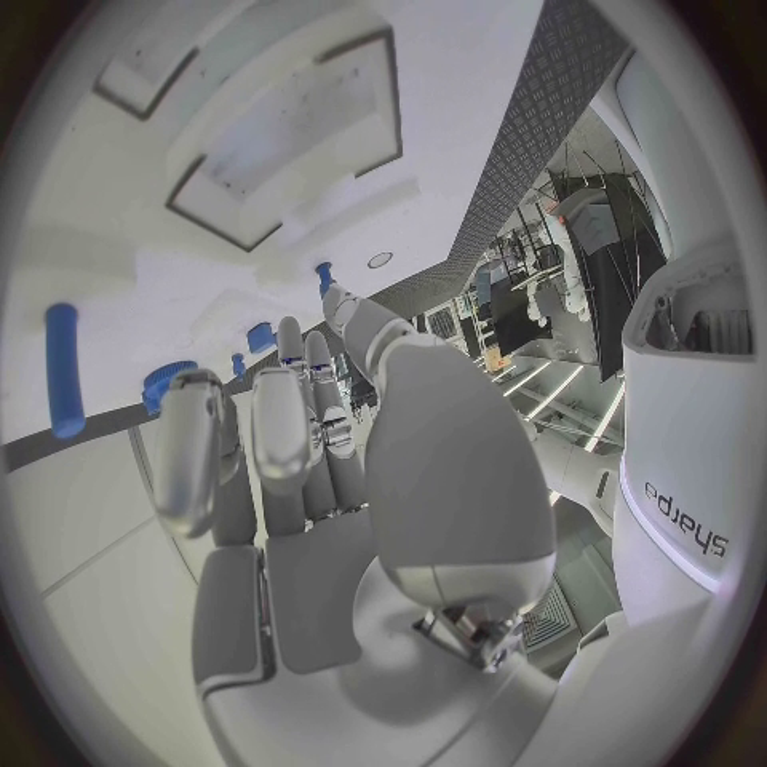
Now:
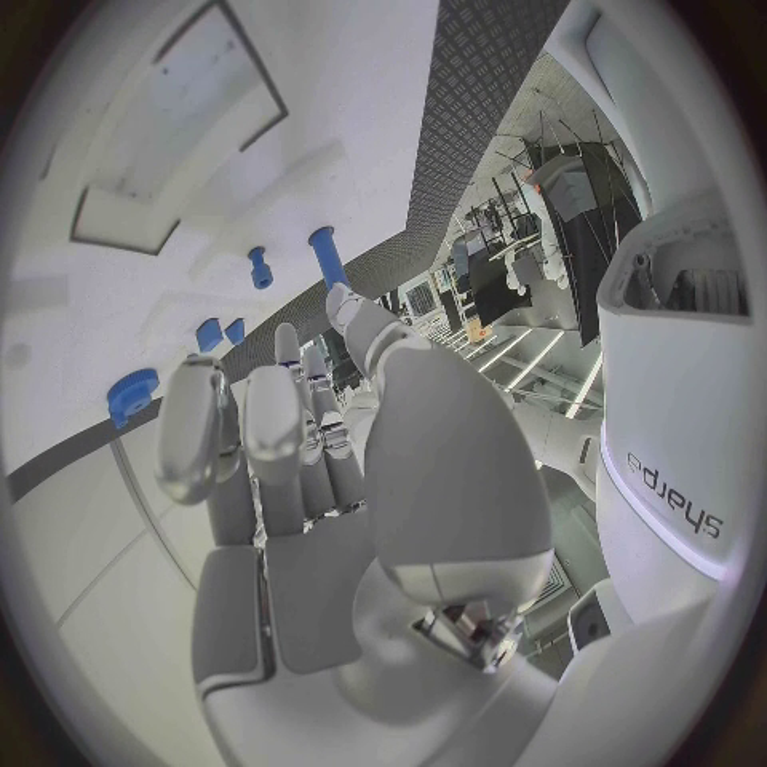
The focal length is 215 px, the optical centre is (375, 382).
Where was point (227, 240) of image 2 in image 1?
[303, 251]
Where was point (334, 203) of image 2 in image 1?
[398, 232]
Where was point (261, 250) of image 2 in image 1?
[328, 265]
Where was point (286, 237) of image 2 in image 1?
[352, 257]
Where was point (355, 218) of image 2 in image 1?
[410, 247]
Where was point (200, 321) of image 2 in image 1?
[253, 324]
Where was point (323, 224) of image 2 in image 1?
[384, 250]
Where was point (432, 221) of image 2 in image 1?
[470, 253]
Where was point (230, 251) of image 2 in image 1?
[301, 261]
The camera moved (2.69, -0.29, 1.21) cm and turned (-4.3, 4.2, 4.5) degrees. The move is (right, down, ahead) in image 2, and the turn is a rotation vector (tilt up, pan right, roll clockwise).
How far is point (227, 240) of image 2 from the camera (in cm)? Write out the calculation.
Same point in image 1: (303, 251)
Lens distortion: too large to triangulate
Depth by eye ≈ 9.3 cm
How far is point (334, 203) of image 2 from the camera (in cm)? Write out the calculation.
Same point in image 1: (398, 232)
Lens distortion: too large to triangulate
Depth by eye ≈ 12.4 cm
